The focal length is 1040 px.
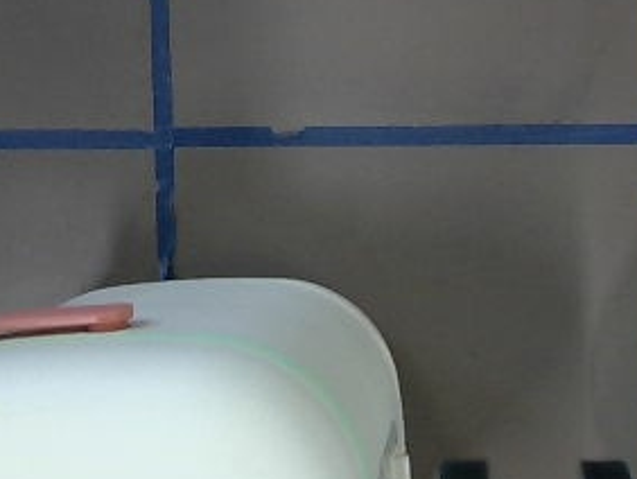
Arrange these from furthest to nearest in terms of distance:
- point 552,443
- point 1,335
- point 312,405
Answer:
1. point 552,443
2. point 1,335
3. point 312,405

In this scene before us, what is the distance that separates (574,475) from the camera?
0.510m

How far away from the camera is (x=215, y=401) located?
0.345 metres

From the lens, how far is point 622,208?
18.81 inches

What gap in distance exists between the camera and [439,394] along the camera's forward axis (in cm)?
51.3

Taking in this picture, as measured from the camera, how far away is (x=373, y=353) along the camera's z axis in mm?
453

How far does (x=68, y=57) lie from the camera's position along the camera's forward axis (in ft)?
1.704

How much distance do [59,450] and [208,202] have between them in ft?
0.609

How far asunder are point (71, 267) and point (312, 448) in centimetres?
23.3

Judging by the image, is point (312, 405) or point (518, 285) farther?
point (518, 285)

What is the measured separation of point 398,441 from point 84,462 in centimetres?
14.4

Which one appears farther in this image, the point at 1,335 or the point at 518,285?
the point at 518,285

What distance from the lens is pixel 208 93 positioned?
508mm

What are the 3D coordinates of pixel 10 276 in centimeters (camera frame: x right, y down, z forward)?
(-15.2, 1.7, 55.0)

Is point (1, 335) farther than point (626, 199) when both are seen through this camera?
No

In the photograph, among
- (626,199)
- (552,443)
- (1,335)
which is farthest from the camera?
(552,443)

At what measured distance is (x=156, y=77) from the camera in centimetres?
51.2

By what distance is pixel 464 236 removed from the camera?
1.626ft

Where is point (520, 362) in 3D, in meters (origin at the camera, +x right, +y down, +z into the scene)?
(0.097, 0.060, 0.503)

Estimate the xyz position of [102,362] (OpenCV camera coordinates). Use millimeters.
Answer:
(-68, 39, 352)

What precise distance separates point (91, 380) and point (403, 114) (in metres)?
0.205

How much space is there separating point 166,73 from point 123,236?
83mm

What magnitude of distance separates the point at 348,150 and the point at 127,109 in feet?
0.360
